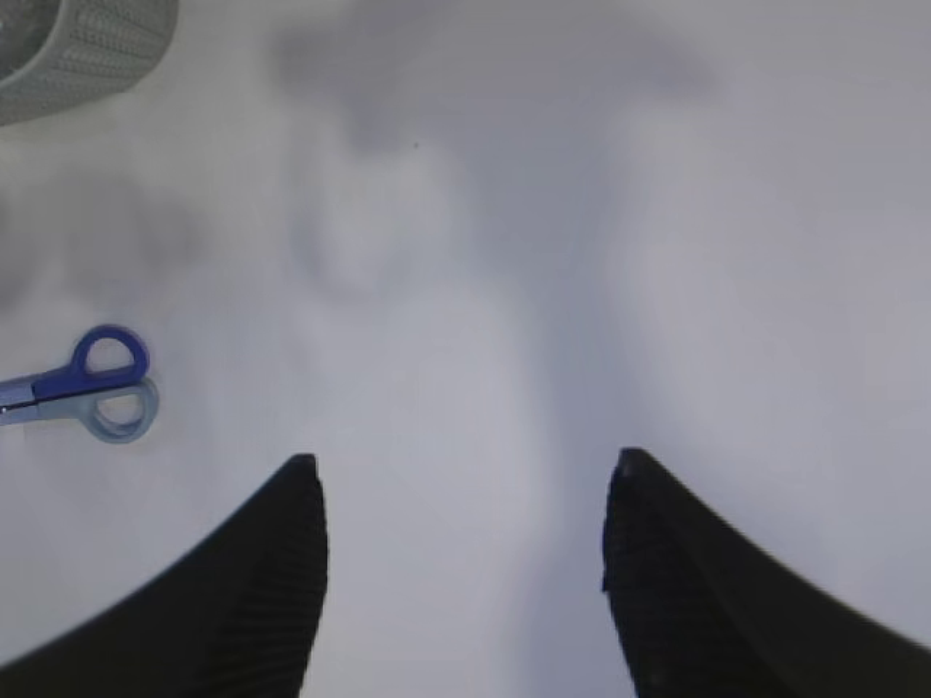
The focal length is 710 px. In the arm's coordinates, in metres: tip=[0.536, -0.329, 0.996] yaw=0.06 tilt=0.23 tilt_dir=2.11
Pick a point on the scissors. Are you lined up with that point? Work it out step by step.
Scissors: at (73, 391)
Where the gripper would land: (499, 281)
Gap right in the image ≈ -0.190 m
Gap up in the image ≈ -0.052 m
Image right, in the arm's axes = (cos(yaw), sin(yaw)) = (cos(0.06), sin(0.06)) = (0.998, 0.060)
Image up, in the arm's axes = (-sin(yaw), cos(yaw)) = (-0.060, 0.998)
Move = gap right * image right + gap up * image up = -0.190 * (0.998, 0.060) + (-0.052) * (-0.060, 0.998) = (-0.186, -0.063) m
Target = tip + move = (0.536, -0.329) + (-0.186, -0.063) = (0.350, -0.392) m
Distance to move = sqrt((-0.186)^2 + (-0.063)^2) = 0.196 m
Lined up (within 0.02 m)? 0.196 >= 0.02, so no
